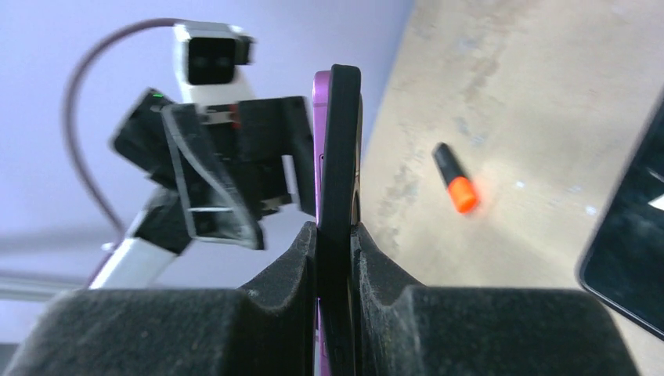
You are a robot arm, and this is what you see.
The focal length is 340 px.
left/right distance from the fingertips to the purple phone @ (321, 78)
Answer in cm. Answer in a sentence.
The lateral offset of the purple phone @ (321, 78) from the gripper fingertips is 0.5 cm to the left.
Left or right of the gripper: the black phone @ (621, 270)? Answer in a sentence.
To grasp the black phone @ (621, 270), the jaws have to slide right.
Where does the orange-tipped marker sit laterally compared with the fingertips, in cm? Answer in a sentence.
The left/right gap between the gripper fingers and the orange-tipped marker measures 13.5 cm to the right.
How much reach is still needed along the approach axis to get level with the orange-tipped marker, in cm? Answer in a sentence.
To be level with the orange-tipped marker, the gripper must still advance 14.8 cm.
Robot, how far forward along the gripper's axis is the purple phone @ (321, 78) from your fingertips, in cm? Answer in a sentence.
The purple phone @ (321, 78) lies ahead of the gripper tips, along the gripper axis, by 3.4 cm.
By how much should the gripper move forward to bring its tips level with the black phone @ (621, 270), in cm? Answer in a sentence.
The forward offset of the black phone @ (621, 270) from the gripper's fingertips along the approach axis is 1.3 cm.
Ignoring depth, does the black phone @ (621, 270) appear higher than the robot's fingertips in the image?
No.
